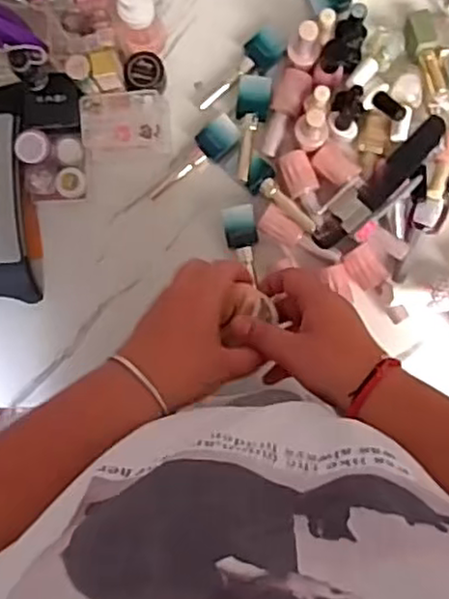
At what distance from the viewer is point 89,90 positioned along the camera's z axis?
2.126 ft

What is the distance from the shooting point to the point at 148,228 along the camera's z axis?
688mm

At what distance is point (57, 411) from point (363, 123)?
1.342 ft

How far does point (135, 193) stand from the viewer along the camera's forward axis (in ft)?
2.239

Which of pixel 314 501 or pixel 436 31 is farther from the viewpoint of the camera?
pixel 436 31

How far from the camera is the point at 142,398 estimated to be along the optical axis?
1.558 feet

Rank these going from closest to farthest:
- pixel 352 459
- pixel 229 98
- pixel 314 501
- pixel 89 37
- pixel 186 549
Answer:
1. pixel 186 549
2. pixel 314 501
3. pixel 352 459
4. pixel 89 37
5. pixel 229 98

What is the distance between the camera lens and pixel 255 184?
654 mm

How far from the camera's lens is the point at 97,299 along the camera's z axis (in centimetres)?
68.9

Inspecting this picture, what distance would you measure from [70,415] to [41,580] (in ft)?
0.609

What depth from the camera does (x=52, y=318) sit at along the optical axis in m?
0.688

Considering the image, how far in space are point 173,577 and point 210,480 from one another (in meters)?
0.087

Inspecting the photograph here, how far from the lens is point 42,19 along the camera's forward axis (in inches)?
24.20

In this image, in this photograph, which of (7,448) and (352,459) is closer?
(352,459)

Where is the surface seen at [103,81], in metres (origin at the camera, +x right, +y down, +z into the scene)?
(-0.114, -0.206, 0.643)

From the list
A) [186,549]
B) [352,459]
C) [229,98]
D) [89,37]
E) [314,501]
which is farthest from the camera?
[229,98]

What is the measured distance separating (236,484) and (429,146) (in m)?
0.416

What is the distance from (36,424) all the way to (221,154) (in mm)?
339

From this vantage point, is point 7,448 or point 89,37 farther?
point 89,37

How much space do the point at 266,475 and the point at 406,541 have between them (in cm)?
8.2

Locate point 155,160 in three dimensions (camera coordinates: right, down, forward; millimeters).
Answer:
(-68, -138, 677)

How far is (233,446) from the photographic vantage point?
39.1cm

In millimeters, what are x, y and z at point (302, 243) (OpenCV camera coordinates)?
(76, -54, 659)
